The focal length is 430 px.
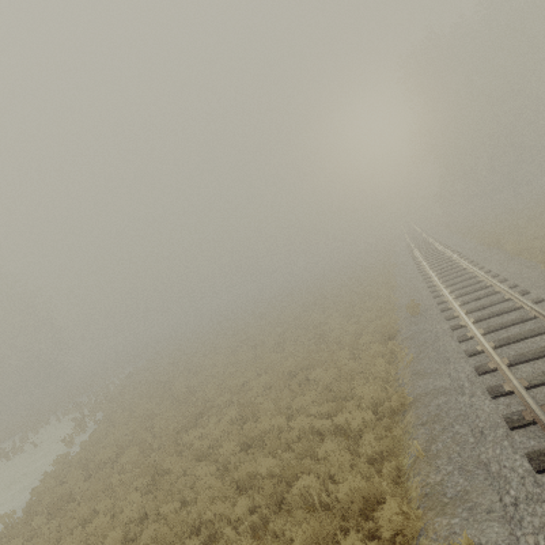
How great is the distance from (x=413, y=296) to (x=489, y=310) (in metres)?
6.88

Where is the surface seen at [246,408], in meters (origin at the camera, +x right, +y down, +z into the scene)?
(-0.86, 4.53, 14.01)

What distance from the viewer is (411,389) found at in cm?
1060

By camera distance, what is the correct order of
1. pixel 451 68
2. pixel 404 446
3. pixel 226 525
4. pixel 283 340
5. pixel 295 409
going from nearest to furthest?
1. pixel 226 525
2. pixel 404 446
3. pixel 295 409
4. pixel 283 340
5. pixel 451 68

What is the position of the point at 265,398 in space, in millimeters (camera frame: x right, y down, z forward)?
(-260, 4689, 15626)

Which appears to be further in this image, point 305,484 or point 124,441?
point 124,441

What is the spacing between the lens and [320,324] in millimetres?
23515

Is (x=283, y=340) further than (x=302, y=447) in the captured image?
Yes

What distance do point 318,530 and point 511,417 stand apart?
3675mm

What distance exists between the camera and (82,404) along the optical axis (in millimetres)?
32612

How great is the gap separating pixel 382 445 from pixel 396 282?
1729cm

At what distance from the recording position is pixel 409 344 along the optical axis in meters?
13.8

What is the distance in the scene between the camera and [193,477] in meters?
10.9

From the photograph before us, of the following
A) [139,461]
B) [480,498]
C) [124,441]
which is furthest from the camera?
[124,441]

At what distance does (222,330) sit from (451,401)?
104 ft

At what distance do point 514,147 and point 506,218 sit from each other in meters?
8.08

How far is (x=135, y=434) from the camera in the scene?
675 inches

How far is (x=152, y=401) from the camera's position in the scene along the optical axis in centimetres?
2282

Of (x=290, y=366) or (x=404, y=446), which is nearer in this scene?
(x=404, y=446)

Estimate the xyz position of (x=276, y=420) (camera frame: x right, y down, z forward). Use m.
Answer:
(0.10, 4.12, 11.72)
